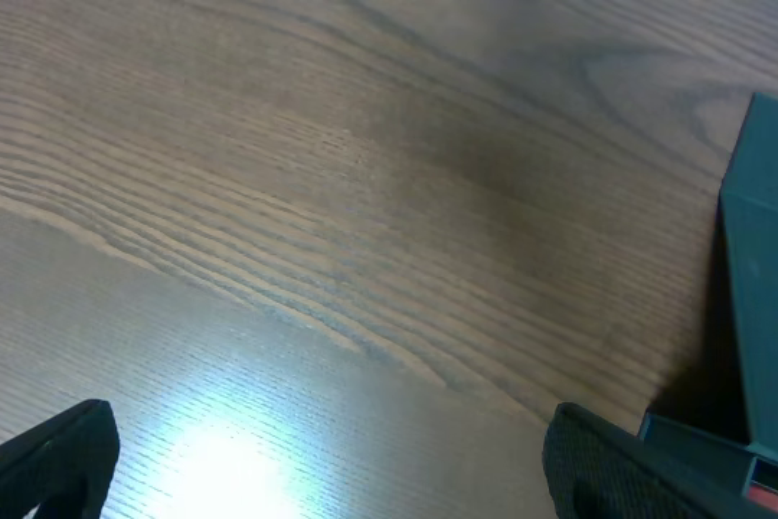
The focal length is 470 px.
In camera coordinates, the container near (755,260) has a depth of three hundred millimetres.
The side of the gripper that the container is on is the right.
